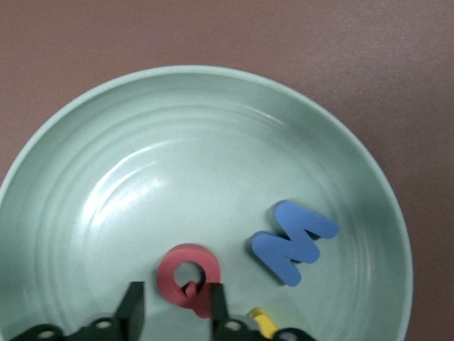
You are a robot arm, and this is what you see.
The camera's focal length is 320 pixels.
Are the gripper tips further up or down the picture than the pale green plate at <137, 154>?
In the picture, the gripper tips appear further down.
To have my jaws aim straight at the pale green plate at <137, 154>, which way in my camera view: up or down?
Head up to aim at the pale green plate at <137, 154>.
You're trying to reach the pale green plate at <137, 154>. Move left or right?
Left, that's it.
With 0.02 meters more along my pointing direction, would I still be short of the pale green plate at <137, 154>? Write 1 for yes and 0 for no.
0
